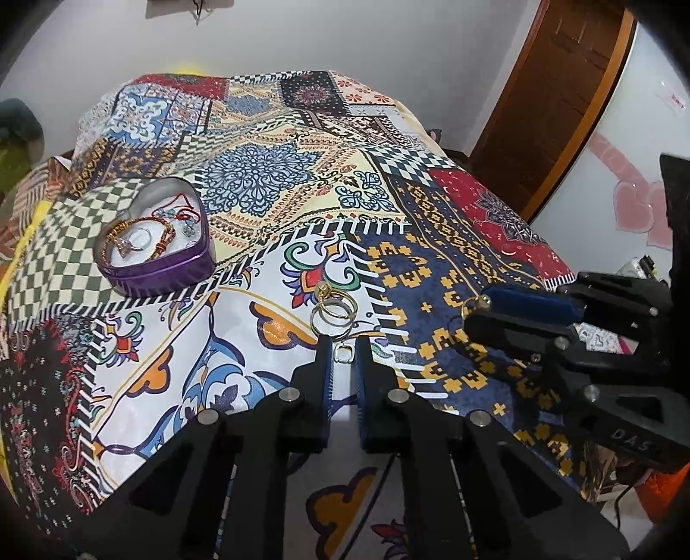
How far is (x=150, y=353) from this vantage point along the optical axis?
125 millimetres

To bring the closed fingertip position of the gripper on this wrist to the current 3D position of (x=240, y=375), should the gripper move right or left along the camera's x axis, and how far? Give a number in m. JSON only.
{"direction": "left", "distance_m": 0.047}

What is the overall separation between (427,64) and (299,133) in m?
1.554

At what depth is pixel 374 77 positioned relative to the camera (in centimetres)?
119.9

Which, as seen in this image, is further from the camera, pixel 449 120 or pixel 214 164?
pixel 449 120

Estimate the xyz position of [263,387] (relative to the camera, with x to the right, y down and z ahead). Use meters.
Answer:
(-0.036, 0.048, 0.104)

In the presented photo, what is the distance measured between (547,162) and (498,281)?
1.754 metres

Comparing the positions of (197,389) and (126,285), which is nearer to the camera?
(197,389)

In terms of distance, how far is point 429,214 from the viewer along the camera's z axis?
0.768 feet

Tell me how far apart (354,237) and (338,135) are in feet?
0.853

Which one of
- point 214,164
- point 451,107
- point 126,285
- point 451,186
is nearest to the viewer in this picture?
point 126,285

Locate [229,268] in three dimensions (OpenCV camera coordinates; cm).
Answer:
(-8.0, -0.6, 17.0)

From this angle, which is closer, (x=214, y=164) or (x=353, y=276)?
(x=353, y=276)

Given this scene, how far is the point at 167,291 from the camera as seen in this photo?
156 mm

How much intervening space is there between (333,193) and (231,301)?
0.365 feet

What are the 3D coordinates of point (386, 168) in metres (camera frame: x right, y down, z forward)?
(0.040, -0.109, 0.247)

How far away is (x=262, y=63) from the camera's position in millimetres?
931

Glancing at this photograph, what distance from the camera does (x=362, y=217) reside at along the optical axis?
0.610 ft

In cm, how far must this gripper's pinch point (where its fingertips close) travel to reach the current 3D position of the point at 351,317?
1.5

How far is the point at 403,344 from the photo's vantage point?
12.8 cm

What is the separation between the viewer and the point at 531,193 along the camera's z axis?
1395mm

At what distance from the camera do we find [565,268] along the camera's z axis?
0.233 m

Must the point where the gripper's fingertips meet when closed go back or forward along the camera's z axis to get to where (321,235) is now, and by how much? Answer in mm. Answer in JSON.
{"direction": "forward", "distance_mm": 33}

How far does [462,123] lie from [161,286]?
87.00 inches

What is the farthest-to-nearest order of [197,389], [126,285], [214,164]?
1. [214,164]
2. [126,285]
3. [197,389]

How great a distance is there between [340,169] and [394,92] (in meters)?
1.544

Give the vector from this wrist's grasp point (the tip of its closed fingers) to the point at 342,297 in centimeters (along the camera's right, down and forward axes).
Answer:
(-0.2, -2.4, 1.0)
